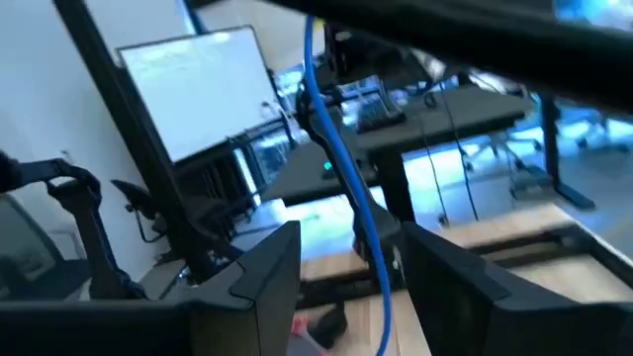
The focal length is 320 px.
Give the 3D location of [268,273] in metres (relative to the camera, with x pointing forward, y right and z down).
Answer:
(0.067, -0.011, 0.020)

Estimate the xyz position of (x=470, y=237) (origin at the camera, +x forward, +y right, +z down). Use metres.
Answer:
(0.715, 0.333, 0.132)

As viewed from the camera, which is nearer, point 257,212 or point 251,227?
point 251,227

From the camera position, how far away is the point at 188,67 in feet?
8.58

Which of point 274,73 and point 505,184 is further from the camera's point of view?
point 274,73

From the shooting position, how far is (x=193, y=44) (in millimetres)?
2637

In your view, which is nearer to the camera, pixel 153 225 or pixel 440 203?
pixel 153 225

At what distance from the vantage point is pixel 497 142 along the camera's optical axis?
9.918ft

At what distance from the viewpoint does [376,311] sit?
60.0 cm

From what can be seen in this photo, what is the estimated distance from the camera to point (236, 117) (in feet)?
9.65

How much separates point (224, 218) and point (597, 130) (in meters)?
3.41

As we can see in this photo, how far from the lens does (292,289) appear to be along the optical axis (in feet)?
0.29

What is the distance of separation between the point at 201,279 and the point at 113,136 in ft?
9.05

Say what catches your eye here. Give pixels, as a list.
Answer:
- blue cord (345, 169)

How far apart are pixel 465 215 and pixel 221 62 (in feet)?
7.77

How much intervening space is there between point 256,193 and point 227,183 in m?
0.33

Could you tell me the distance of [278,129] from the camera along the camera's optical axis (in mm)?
3268

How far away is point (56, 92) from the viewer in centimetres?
244.6
